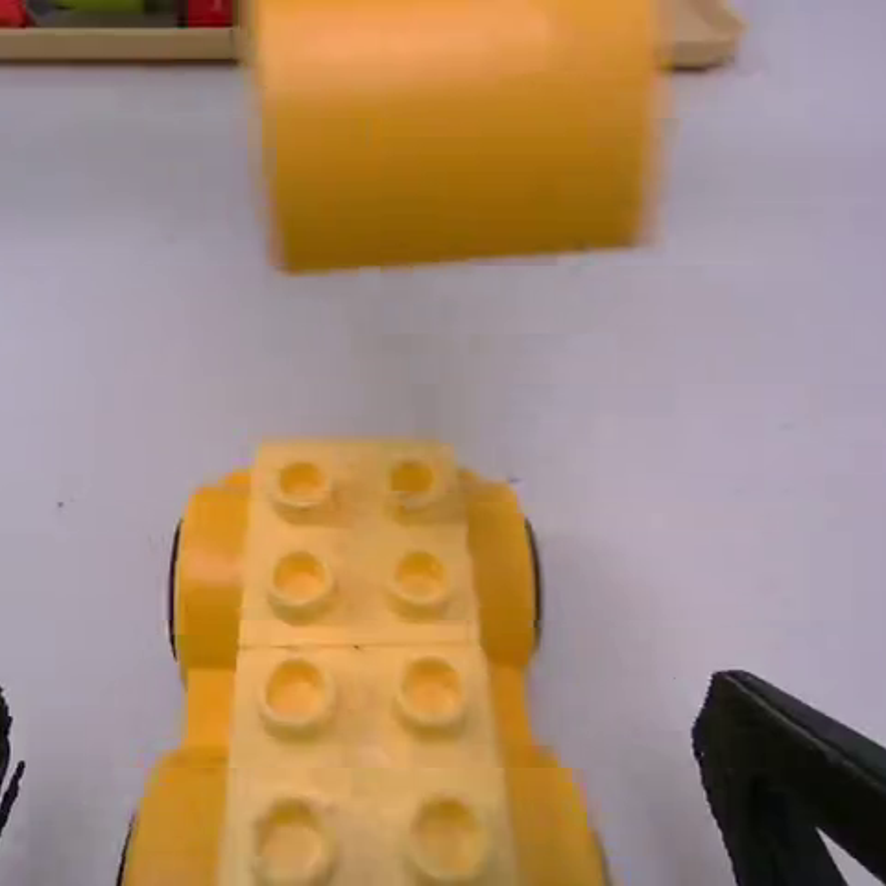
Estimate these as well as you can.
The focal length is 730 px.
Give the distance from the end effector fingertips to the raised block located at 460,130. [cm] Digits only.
7.1
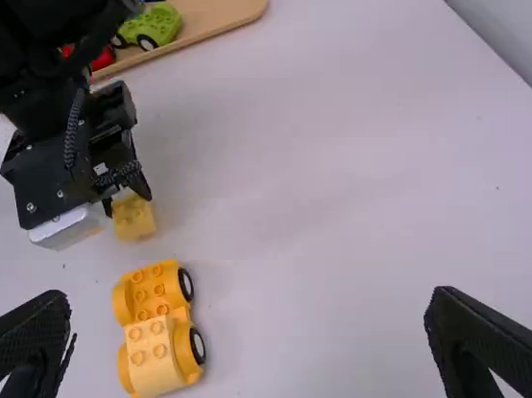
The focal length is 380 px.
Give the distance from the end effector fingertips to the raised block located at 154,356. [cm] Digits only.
19.8
